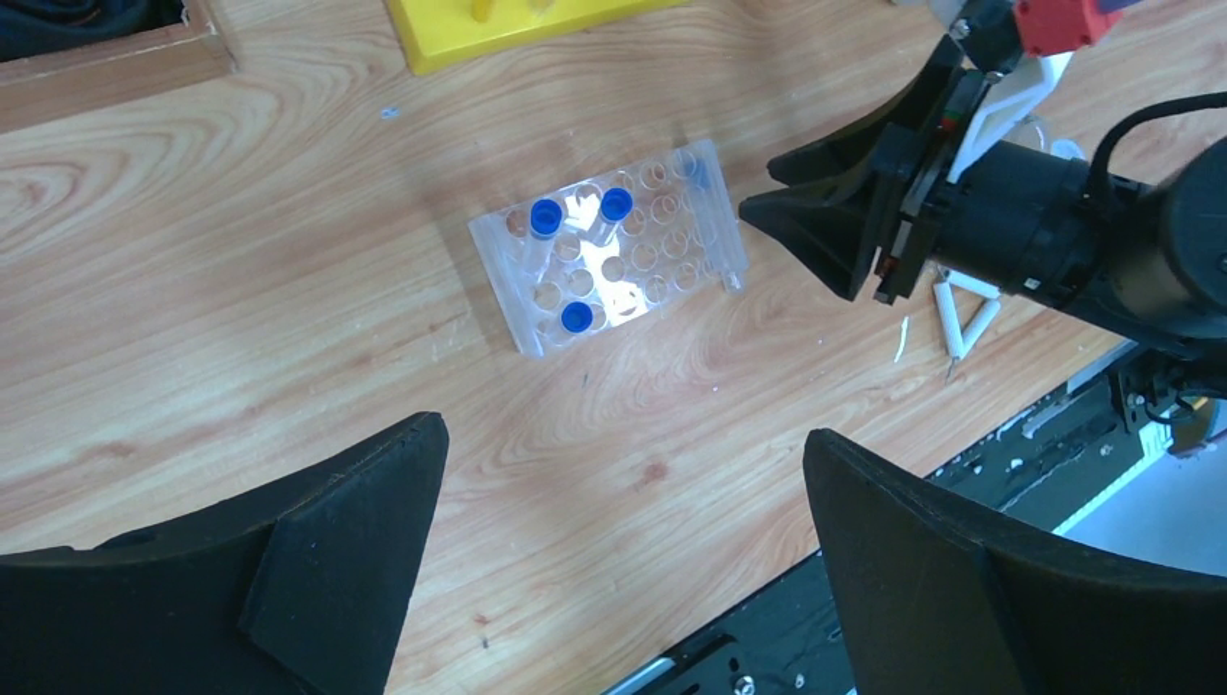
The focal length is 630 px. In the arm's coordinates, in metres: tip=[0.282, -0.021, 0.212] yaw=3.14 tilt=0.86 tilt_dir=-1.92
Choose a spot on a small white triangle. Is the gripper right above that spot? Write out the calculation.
Small white triangle: pixel (960, 336)
Spot straight below the gripper: (489, 360)
Offset right in the picture ≈ 0.337 m
Offset up in the picture ≈ 0.012 m
Picture right, in the arm's axes = (cos(yaw), sin(yaw)) = (cos(3.14), sin(3.14)) = (-1.000, 0.002)
Picture up, in the arm's axes = (-sin(yaw), cos(yaw)) = (-0.002, -1.000)
Move = offset right · picture right + offset up · picture up = 0.337 · (-1.000, 0.002) + 0.012 · (-0.002, -1.000) = (-0.337, -0.011) m
Goal = tip + move = (0.282, -0.021) + (-0.337, -0.011) = (-0.055, -0.032) m
Length of the move = √((-0.337)² + (-0.011)²) = 0.337 m
Lined up (within 0.02 m)? 0.337 ≥ 0.02, so no
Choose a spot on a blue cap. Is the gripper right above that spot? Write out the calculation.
Blue cap: pixel (580, 322)
Spot straight below the gripper: (489, 360)
Offset right in the picture ≈ 0.025 m
Offset up in the picture ≈ 0.023 m
Picture right, in the arm's axes = (cos(yaw), sin(yaw)) = (cos(3.14), sin(3.14)) = (-1.000, 0.002)
Picture up, in the arm's axes = (-sin(yaw), cos(yaw)) = (-0.002, -1.000)
Move = offset right · picture right + offset up · picture up = 0.025 · (-1.000, 0.002) + 0.023 · (-0.002, -1.000) = (-0.025, -0.023) m
Goal = tip + move = (0.282, -0.021) + (-0.025, -0.023) = (0.257, -0.044) m
Length of the move = √((-0.025)² + (-0.023)²) = 0.034 m
Lined up (within 0.02 m)? 0.034 ≥ 0.02, so no
